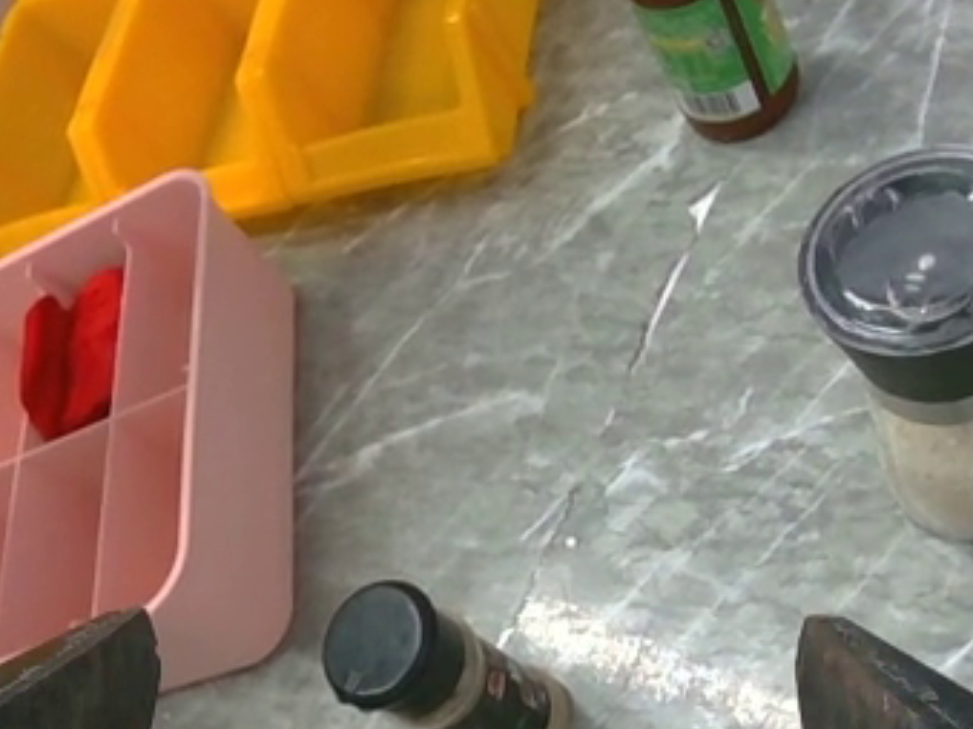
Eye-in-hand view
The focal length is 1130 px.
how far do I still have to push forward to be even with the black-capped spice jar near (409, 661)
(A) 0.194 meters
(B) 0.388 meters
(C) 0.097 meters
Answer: (C) 0.097 meters
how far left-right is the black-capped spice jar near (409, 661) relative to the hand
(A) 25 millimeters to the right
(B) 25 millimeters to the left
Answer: (B) 25 millimeters to the left
